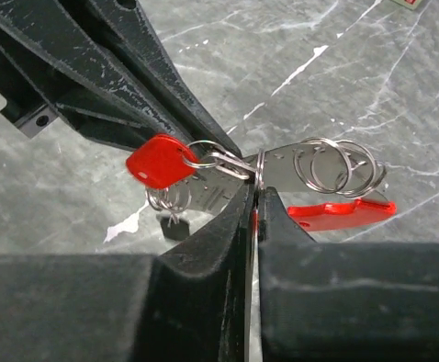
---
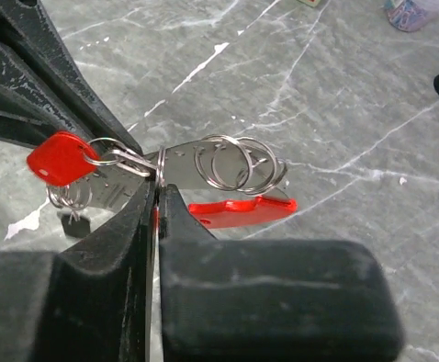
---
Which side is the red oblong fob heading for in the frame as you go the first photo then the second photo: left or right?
left

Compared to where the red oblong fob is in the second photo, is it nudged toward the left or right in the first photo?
right

